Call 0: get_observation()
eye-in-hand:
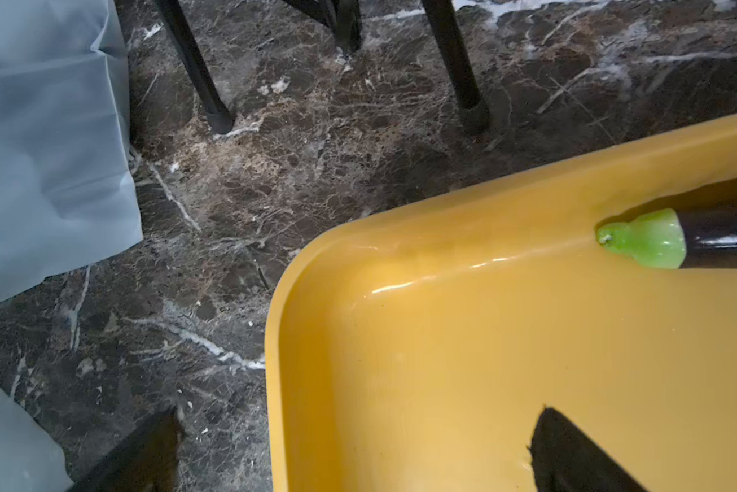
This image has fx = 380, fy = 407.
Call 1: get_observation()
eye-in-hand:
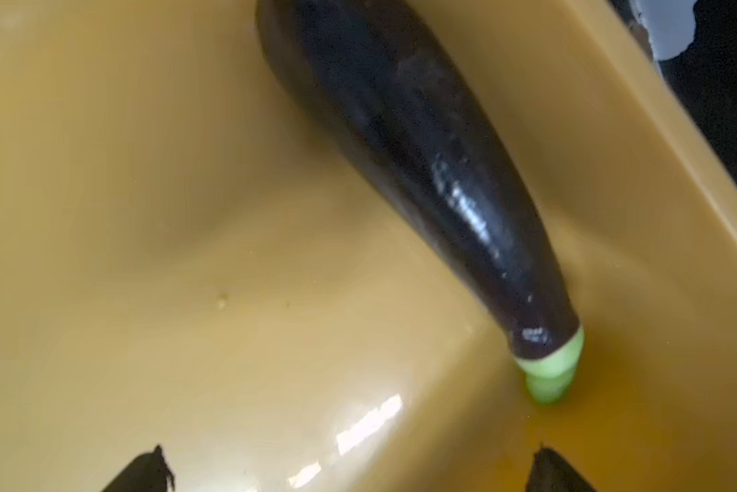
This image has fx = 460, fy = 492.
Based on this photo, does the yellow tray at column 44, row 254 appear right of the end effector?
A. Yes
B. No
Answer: B. No
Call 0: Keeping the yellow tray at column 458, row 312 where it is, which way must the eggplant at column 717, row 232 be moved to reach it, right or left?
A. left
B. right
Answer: A. left
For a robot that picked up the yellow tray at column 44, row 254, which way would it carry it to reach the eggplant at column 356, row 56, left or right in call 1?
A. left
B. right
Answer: B. right
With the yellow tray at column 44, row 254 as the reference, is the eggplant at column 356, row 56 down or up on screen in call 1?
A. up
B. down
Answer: A. up
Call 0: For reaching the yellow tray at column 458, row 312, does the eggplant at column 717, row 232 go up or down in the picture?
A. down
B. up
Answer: A. down
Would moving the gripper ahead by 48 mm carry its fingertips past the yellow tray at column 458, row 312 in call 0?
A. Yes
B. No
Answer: B. No
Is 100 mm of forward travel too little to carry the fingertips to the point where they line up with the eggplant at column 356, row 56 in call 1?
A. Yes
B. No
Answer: B. No
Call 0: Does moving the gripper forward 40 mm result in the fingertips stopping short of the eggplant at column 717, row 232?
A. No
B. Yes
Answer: B. Yes
